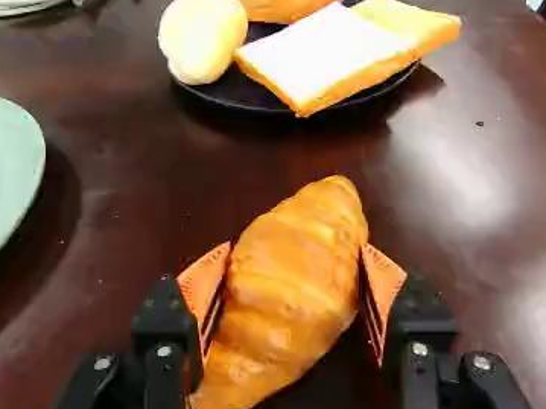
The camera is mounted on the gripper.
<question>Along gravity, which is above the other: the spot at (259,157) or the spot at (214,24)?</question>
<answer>It's the spot at (214,24).</answer>
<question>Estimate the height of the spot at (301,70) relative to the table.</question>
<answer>Its height is 3.5 cm.</answer>
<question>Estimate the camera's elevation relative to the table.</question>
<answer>The camera is at 18.6 cm.</answer>
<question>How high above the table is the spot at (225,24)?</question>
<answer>It's 4.5 cm up.</answer>
